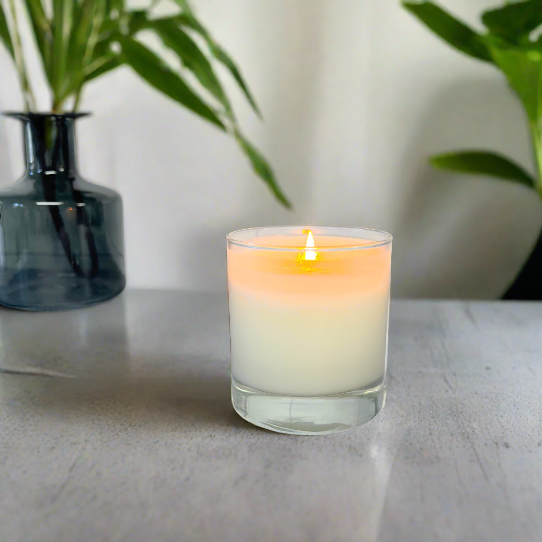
Input: What depth would a depth sensor at the camera report for the lit candle in glass jar at pixel (309, 326)?
Output: 37.9 cm
Input: Estimate, in the real 3D scene, the distance from the vase neck at pixel (50, 145) to the green plant leaf at pixel (483, 165).
Output: 35.5 cm
Input: Can you tell how far the glass jar base at pixel (307, 409) is from the camera?
Output: 38.5 cm
Input: What's the z-distance of the vase neck at pixel (50, 145) from the camera?
Output: 59.2 cm
Input: the lit candle in glass jar at pixel (309, 326) broader than 5.8 cm
Output: Yes
Input: For a 2 cm opening, is the vase neck at pixel (50, 145) narrow enough?
Output: No
Input: What is the true 3D distance from the lit candle in glass jar at pixel (309, 326) to the glass jar base at pixel (307, 409)?
Output: 3.9 cm
